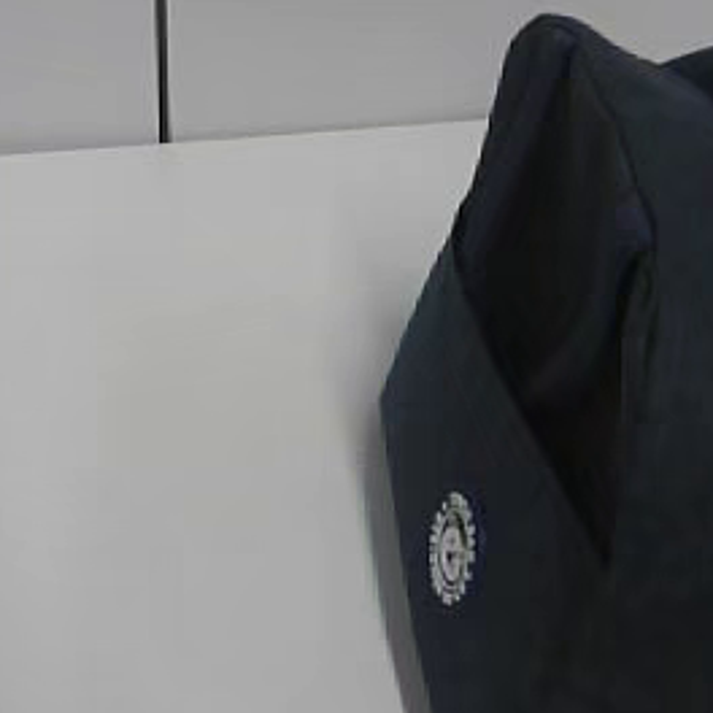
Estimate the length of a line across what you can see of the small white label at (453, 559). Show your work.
True size ≈ 3.3 cm
Opposite edges: (453, 492), (453, 603)
Apparent size = 603 - 492 = 111 px
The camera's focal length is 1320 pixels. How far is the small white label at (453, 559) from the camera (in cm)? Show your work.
Distance from the camera = focal length · true size / apparent size = 1320 · 3.3 / 111 = 39.2 cm
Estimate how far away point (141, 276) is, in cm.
59.6
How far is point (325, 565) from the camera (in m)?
0.477
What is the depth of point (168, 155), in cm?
66.6
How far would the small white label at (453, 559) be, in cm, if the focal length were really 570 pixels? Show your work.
Distance from the camera = focal length · true size / apparent size = 570 · 3.3 / 111 = 16.9 cm
